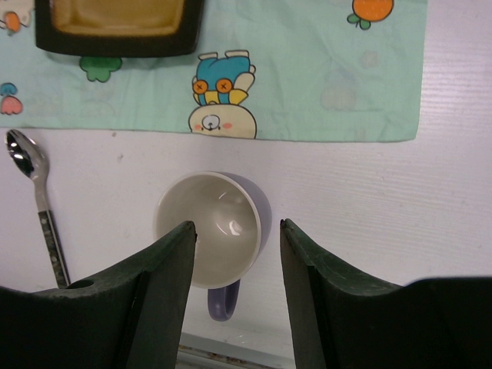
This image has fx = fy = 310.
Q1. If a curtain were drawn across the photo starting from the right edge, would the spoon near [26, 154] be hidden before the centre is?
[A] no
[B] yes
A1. [A] no

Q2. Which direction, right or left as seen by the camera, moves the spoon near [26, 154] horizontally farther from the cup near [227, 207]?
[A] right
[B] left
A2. [B] left

